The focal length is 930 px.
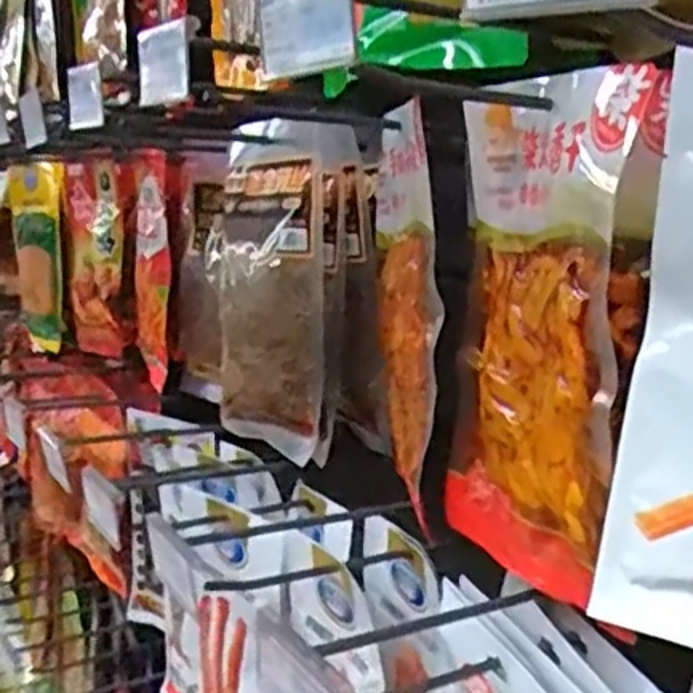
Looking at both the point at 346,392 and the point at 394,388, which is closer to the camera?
the point at 394,388

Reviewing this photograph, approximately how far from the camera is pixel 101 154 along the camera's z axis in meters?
1.089

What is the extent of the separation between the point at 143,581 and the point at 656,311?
2.876 feet

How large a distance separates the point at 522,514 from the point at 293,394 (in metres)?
0.252

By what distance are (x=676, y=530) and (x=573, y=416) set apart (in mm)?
73

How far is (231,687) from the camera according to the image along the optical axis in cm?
76.8

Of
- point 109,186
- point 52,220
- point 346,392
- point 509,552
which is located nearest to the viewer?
point 509,552

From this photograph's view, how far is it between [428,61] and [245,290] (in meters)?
0.245

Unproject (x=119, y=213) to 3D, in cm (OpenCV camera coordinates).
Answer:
(-26.9, -15.7, 110.4)

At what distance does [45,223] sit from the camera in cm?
123.1

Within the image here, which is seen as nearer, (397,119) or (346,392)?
(397,119)

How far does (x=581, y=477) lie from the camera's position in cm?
42.9

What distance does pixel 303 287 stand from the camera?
0.687 metres

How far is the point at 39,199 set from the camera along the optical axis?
3.987 feet

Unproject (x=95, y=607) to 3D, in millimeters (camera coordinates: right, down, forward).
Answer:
(-348, 361, 1302)

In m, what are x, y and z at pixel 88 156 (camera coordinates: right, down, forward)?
(-0.318, -0.235, 1.150)

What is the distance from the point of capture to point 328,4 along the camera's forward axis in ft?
1.173

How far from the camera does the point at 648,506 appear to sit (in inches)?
14.95

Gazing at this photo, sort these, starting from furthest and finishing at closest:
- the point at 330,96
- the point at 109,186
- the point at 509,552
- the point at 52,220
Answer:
the point at 52,220
the point at 109,186
the point at 330,96
the point at 509,552

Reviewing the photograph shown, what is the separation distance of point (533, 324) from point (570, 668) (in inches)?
8.15

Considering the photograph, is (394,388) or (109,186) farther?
(109,186)

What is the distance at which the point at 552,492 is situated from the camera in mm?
446

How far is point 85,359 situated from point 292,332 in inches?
25.86
